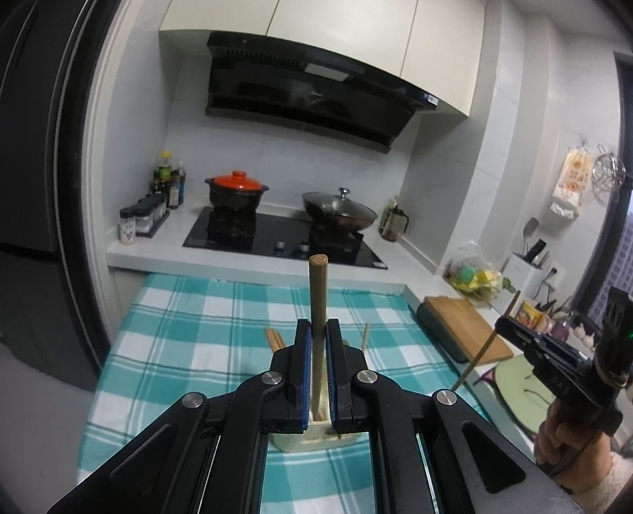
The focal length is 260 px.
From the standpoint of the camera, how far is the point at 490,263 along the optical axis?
873 mm

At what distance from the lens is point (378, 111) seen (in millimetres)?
956

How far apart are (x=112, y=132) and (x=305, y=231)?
844 millimetres

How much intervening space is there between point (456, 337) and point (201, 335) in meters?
0.66

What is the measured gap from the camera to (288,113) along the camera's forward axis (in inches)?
37.81

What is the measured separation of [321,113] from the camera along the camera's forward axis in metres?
0.96

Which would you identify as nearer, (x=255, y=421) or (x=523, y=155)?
(x=255, y=421)

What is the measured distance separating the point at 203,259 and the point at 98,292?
0.37 metres

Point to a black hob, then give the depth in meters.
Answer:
(276,240), 0.945 meters

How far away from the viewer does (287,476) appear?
0.29 m

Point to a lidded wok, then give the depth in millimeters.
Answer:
[341, 213], 908 millimeters

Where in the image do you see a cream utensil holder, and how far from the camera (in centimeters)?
(314,441), 32.5 centimeters

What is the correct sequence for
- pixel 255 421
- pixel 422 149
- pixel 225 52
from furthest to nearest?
1. pixel 422 149
2. pixel 225 52
3. pixel 255 421

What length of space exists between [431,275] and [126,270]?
1.15 metres

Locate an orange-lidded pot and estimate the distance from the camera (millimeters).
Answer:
(237,190), 836 millimeters

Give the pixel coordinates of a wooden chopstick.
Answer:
[318,302]

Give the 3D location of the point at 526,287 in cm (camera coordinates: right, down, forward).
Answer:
(82.8, 11.7, 75.7)

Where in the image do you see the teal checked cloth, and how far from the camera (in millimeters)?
[193, 340], 499 millimeters

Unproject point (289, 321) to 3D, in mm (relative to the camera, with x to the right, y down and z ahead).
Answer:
(-69, 168, 653)

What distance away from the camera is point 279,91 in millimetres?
852

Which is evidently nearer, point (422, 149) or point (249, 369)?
point (249, 369)

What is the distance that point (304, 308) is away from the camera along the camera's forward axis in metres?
0.71

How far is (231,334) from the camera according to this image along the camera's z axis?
21.73 inches
